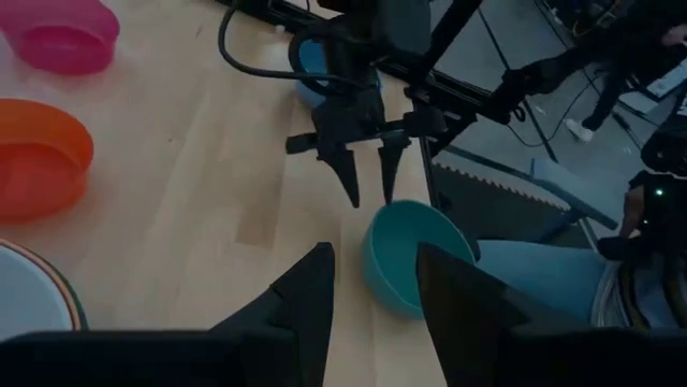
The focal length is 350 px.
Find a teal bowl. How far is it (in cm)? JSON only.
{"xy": [409, 224], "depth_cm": 45.4}
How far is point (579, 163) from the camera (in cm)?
288.7
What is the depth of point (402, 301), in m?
0.36
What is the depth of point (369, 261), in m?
0.39
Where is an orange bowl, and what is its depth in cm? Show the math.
Pixel: (46, 141)
Edges: (46, 105), (46, 215)
Size in pixels = 215 - 105 = 110 px
True size ≈ 10.7 cm
Distance from the camera = focal length × true size / size in pixels = 350 × 10.7 / 110 = 34.0 cm
